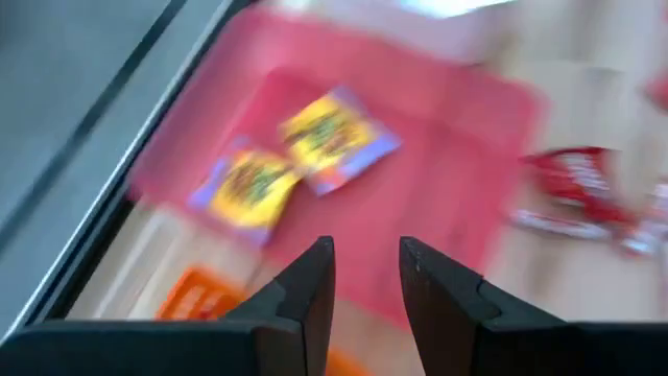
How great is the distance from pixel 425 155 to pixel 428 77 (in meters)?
0.07

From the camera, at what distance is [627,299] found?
24.5 centimetres

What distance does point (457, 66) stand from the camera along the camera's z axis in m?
0.25

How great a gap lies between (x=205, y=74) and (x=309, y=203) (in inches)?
5.51

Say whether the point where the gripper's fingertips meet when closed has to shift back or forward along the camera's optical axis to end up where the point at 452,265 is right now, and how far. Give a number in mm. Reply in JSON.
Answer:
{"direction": "back", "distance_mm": 27}

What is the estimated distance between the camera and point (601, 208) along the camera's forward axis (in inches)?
9.90

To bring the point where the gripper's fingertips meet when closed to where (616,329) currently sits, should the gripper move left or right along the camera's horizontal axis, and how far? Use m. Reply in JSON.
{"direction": "right", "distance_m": 0.019}

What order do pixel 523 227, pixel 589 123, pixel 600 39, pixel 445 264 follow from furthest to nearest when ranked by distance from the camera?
pixel 600 39, pixel 589 123, pixel 523 227, pixel 445 264

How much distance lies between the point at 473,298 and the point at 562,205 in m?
0.26

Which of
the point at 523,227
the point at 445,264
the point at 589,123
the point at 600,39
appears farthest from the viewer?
the point at 600,39

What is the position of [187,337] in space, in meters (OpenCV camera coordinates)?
(-0.016, 0.015, 0.035)

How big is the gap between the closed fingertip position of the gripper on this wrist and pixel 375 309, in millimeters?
171

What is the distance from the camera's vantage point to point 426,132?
0.30 m

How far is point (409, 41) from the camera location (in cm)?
32.1

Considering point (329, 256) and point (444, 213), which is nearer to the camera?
point (329, 256)

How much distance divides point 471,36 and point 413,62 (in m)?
0.09

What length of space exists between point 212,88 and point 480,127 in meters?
0.24

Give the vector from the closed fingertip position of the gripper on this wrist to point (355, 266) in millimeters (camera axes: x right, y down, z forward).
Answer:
(5, 42, 165)

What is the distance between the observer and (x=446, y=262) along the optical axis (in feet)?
0.28

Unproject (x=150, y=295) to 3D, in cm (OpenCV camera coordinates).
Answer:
(-15.8, 8.8, 28.5)

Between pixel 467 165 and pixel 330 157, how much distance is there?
11.8cm

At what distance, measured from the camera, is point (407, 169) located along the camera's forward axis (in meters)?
0.30

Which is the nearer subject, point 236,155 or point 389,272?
point 389,272

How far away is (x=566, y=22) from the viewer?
0.33 meters

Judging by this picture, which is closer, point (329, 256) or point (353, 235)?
point (329, 256)

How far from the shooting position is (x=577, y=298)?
249 millimetres

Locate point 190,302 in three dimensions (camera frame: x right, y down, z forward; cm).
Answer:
(-10.3, 7.8, 23.7)
